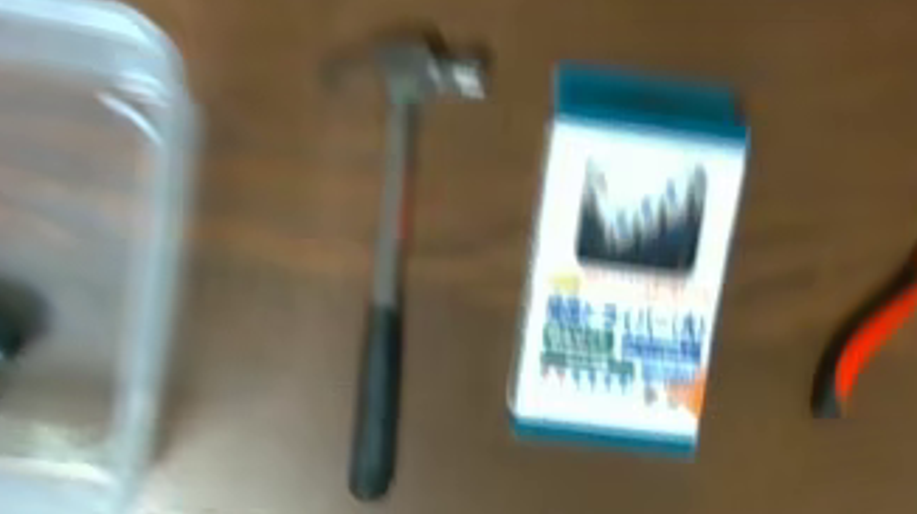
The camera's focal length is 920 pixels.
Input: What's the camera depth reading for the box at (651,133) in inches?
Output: roughly 13.8 inches
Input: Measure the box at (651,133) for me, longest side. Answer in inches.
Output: roughly 5.8 inches
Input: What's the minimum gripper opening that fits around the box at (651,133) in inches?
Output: roughly 2.9 inches
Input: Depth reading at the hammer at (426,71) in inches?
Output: roughly 13.7 inches
